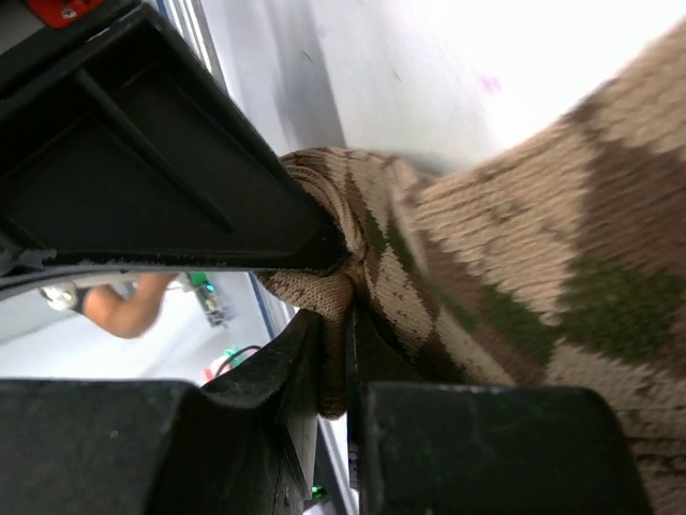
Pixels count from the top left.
What depth does the camera see the point at (30, 323) at? A rough figure will do. Answer in a sentence.
Judging by eye, the point at (30, 323) is 1607 mm from the camera.

What depth does the camera see the point at (136, 350) at? A rough figure will do. Answer in a sentence.
Judging by eye, the point at (136, 350) is 1479 mm from the camera.

What depth does the camera see the point at (571, 358) at? A rough figure will do. Answer in a sentence.
Judging by eye, the point at (571, 358) is 69 mm from the camera.

What depth does the camera see the point at (155, 60) at? A rough figure will do. Answer in a sentence.
Judging by eye, the point at (155, 60) is 103 mm from the camera.

What depth does the camera see the point at (257, 211) at? A rough figure will do. Answer in a sentence.
Judging by eye, the point at (257, 211) is 115 mm from the camera.

What depth does the camera see the point at (315, 260) at? A rough figure will do. Answer in a sentence.
Judging by eye, the point at (315, 260) is 122 mm from the camera.

